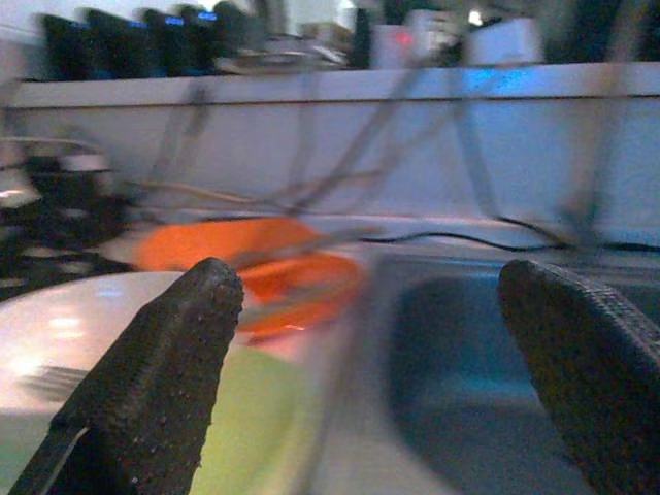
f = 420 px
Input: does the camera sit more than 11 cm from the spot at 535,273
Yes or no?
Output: no
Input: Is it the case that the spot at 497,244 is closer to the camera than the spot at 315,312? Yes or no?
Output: no
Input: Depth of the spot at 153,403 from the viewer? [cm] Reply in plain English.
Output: The image puts the spot at 153,403 at a depth of 6.1 cm.
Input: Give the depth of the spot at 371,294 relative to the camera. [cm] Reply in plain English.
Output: Along the camera's viewing axis, the spot at 371,294 is 45.7 cm out.
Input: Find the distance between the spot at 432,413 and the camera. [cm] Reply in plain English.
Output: Looking through the camera, the spot at 432,413 is about 51.0 cm away.
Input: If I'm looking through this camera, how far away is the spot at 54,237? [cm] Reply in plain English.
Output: The depth of the spot at 54,237 is 57.3 cm.
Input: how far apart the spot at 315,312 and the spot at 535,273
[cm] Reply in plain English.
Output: The Euclidean distance from the spot at 315,312 to the spot at 535,273 measures 32.1 cm.
